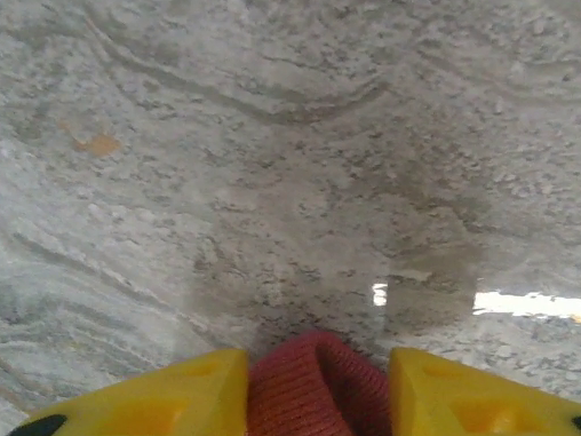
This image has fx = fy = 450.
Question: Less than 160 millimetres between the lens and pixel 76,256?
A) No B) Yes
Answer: B

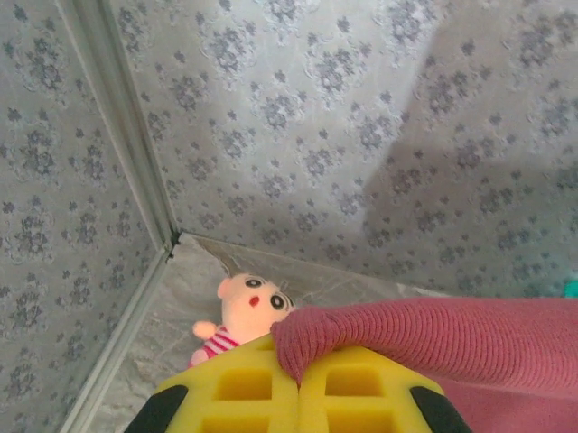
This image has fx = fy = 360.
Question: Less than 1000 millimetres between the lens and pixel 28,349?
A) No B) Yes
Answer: B

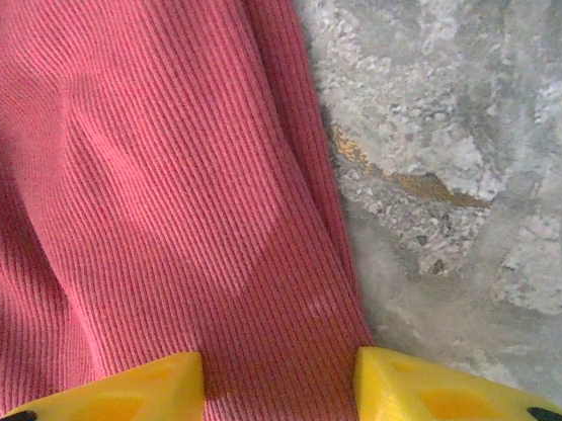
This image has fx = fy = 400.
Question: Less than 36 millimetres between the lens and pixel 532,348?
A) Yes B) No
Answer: B

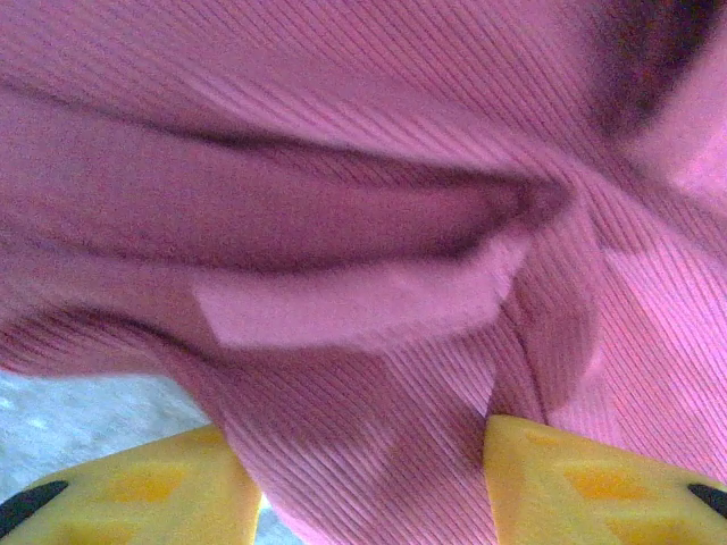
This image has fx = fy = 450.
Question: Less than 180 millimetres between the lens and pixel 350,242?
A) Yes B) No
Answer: A

